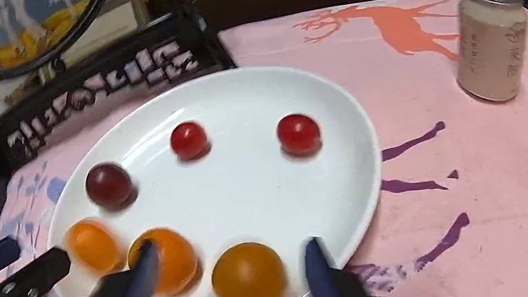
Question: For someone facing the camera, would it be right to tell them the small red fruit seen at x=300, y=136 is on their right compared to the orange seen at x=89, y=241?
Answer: no

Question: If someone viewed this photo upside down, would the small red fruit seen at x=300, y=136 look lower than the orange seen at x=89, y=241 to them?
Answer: yes

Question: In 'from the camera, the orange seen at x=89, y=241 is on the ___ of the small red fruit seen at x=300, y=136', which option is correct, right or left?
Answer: left

